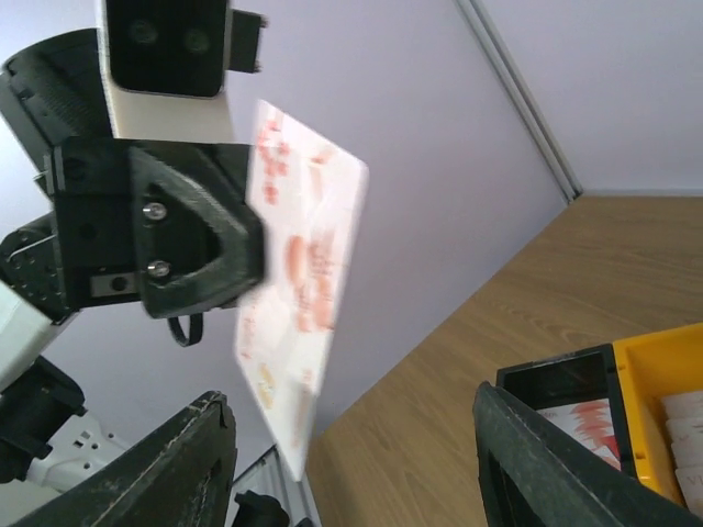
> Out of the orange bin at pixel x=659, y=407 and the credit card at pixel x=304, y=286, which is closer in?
credit card
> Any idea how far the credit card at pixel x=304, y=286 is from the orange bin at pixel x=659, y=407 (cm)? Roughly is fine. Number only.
44
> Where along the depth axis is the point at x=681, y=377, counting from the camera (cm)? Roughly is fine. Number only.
39
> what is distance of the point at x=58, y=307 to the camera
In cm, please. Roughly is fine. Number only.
28
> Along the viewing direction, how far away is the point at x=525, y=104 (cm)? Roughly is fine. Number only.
80
